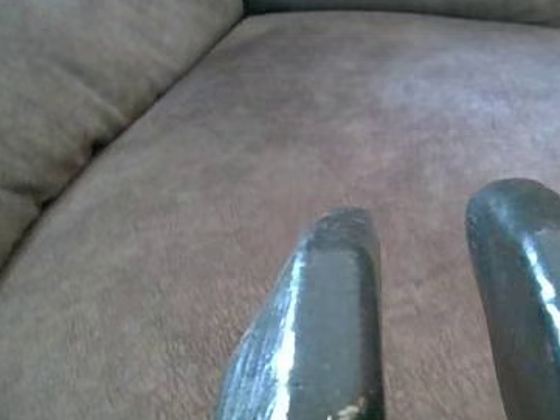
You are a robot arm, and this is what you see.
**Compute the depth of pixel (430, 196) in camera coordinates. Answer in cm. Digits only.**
33.8

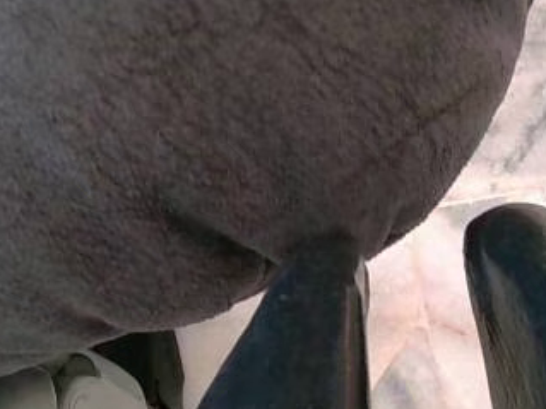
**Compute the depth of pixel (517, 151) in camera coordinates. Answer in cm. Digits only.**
63.8

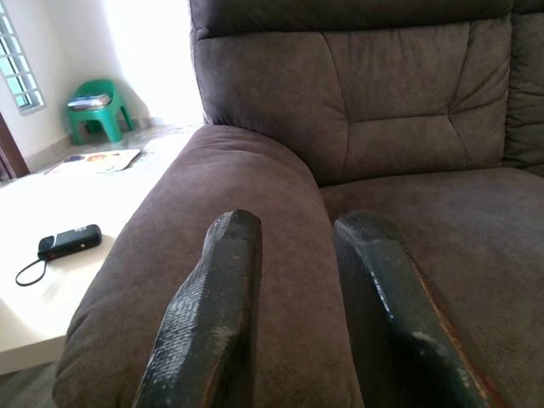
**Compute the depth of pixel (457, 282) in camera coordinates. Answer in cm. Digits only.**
43.1

